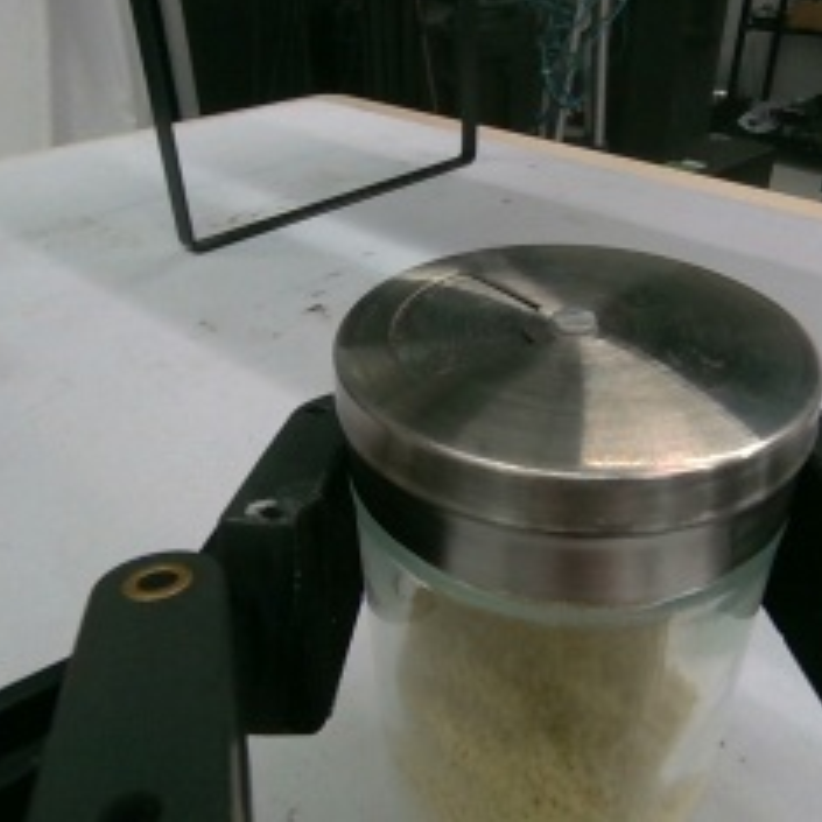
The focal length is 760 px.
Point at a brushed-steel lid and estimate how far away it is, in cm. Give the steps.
Position in the image: (582, 386)
Edges: (344, 424), (813, 424)
Size in the image = 813 − 344 = 469 px
Real size ≈ 4.5 cm
Distance from the camera = focal length × real size ÷ size in the image = 760 × 4.5 ÷ 469 = 7.3 cm
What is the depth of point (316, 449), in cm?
8.3
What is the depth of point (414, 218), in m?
0.393
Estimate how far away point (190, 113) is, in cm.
184.1
